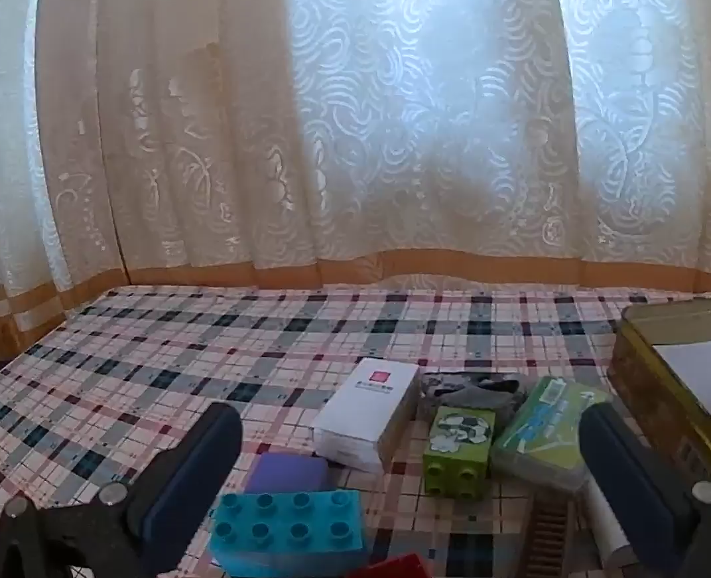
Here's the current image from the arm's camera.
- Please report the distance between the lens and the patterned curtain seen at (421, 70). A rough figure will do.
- About 27 cm
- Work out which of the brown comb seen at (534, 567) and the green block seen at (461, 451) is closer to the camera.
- The brown comb
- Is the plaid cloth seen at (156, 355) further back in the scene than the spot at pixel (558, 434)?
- Yes
